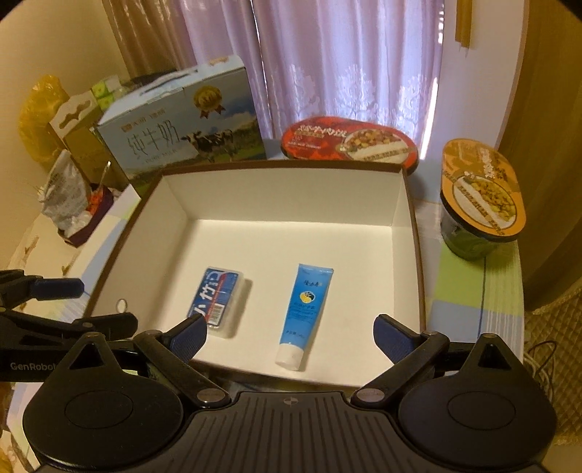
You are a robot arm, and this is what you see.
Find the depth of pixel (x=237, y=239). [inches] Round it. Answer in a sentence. From the viewpoint of this photo, pixel (x=237, y=239) is 16 inches away.
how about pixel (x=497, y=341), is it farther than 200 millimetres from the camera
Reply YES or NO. NO.
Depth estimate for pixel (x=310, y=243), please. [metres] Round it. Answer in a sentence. From the lens, pixel (x=310, y=243) is about 0.38 metres away.
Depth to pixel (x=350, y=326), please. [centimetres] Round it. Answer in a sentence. The distance between the lens and pixel (x=350, y=326) is 31 centimetres.
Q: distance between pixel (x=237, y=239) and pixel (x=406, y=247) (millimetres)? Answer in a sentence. The segment joining pixel (x=237, y=239) and pixel (x=406, y=247) has a length of 244 millimetres.
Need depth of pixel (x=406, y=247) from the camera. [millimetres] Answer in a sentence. Along the camera's viewing axis, pixel (x=406, y=247) is 269 millimetres out.
